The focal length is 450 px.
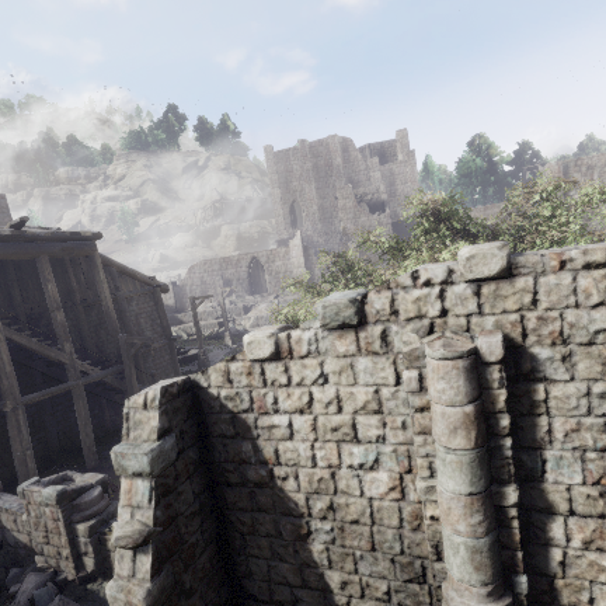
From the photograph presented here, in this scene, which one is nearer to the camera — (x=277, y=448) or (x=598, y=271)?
(x=598, y=271)

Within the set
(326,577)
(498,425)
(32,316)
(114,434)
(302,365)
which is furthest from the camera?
(114,434)

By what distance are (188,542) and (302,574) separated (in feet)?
6.93

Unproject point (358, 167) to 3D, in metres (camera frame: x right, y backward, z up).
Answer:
(7.77, -63.10, 18.81)

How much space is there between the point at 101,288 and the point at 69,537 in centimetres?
1060

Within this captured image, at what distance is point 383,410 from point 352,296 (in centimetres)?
180

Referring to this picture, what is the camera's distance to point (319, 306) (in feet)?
22.6

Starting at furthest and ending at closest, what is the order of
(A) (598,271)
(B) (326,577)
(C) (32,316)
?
1. (C) (32,316)
2. (B) (326,577)
3. (A) (598,271)

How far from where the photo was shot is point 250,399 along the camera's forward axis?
775 centimetres

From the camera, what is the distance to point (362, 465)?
7089 millimetres

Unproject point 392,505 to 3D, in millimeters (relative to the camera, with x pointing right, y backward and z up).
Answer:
(1414, -6996, -3219)

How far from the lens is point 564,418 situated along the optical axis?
579 cm

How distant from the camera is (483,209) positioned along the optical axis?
42.0 m

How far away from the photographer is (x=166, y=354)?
945 inches

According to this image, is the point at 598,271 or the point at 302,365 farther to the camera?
the point at 302,365

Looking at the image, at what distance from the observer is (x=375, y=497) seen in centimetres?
709

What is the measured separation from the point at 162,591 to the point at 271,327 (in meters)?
4.51

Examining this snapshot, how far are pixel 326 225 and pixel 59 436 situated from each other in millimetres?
50948

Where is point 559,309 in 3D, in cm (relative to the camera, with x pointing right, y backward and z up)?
(325, -563, -9)

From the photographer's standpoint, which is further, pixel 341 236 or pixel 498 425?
pixel 341 236

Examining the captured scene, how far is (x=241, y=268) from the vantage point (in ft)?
153

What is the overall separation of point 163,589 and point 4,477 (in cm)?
1260

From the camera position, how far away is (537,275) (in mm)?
5667
